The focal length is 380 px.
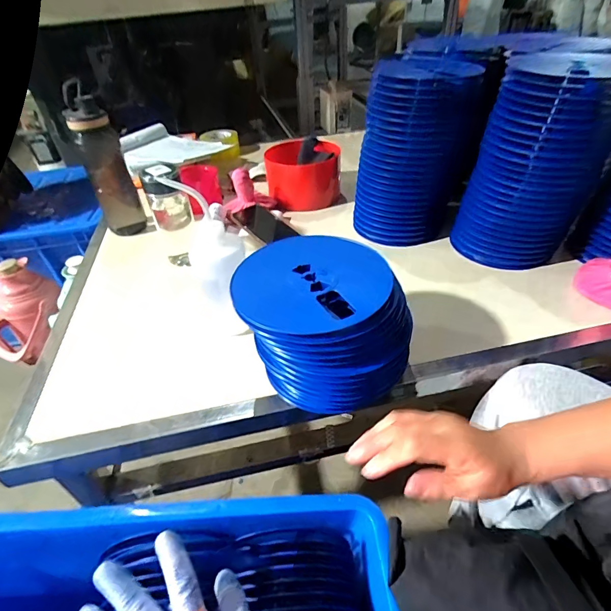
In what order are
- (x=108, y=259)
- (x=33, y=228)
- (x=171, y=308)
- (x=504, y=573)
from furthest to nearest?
(x=33, y=228) > (x=108, y=259) > (x=171, y=308) > (x=504, y=573)

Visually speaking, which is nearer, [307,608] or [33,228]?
[307,608]

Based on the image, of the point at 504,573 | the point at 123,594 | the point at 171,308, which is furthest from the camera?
the point at 171,308

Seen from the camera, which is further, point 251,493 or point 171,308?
point 251,493

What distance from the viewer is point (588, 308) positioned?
0.540 m

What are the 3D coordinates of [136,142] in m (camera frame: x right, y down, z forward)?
(-0.467, -0.451, 1.049)

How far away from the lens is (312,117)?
5.493ft

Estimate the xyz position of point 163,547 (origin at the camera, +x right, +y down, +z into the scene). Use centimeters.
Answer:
(-12.1, 20.6, 32.2)

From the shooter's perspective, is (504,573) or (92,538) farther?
(92,538)

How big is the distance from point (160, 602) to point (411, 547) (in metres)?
0.235

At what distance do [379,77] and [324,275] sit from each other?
355 mm

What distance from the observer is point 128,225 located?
0.780 metres

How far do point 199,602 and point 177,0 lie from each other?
141.6cm

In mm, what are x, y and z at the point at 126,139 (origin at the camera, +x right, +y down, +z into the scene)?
(-493, -456, 1040)

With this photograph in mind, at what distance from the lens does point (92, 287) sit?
788mm

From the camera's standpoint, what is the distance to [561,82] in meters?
0.466

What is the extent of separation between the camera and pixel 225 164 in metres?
1.065

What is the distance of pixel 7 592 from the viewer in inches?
18.67

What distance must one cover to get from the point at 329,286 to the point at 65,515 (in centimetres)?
36.6

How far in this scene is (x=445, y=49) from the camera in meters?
0.657

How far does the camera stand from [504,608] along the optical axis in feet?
1.077

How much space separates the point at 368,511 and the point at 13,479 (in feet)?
1.325

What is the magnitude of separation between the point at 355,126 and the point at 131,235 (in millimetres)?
1034
